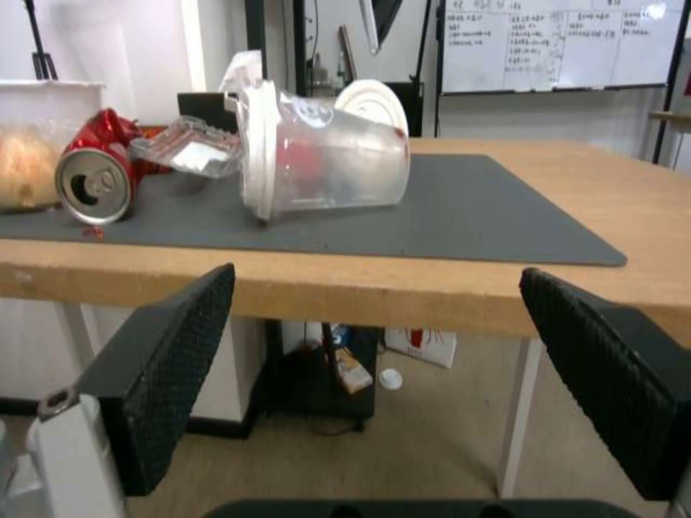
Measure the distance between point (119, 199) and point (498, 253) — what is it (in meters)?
0.302

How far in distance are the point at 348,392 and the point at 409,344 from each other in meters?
0.373

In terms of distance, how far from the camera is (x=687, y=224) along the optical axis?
258 mm

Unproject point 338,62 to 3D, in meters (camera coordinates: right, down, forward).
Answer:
(-0.049, -1.116, 2.608)

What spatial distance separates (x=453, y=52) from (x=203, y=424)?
223.2 centimetres

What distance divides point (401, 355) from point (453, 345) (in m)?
0.217

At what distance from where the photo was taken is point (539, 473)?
100.5cm

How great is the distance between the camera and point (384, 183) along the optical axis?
0.301m

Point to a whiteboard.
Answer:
[561,43]

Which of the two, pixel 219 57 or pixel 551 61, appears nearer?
pixel 219 57

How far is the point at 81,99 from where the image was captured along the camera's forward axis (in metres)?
0.477

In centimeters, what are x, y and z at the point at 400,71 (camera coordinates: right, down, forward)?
(41.0, -105.5, 257.6)

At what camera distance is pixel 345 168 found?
11.15 inches

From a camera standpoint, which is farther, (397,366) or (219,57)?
(397,366)

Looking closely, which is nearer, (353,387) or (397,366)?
(353,387)

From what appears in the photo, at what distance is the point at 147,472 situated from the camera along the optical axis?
0.070 m

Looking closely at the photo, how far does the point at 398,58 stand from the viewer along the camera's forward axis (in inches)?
100.34

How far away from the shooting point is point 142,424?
0.068 m
